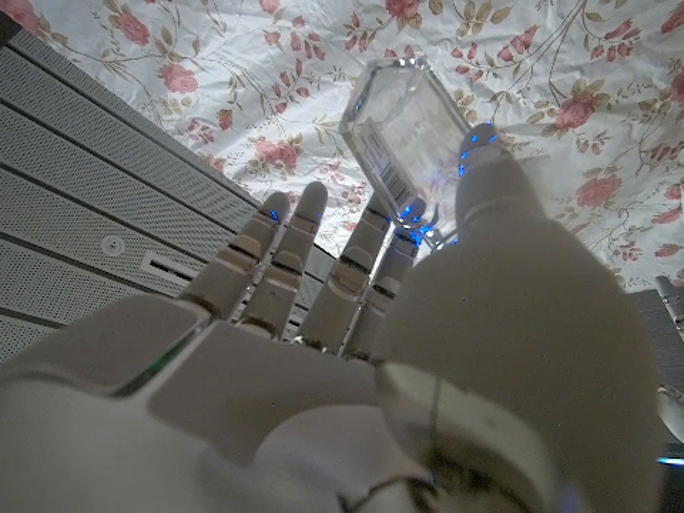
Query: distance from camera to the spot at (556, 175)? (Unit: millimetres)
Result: 621 mm
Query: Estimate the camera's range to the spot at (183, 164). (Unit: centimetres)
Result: 150.1 cm
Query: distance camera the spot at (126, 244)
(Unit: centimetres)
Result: 127.5 cm
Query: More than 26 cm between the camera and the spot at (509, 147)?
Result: yep
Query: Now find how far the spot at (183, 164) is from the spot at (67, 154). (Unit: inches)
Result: 15.9 in
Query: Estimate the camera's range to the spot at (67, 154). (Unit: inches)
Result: 48.4 in
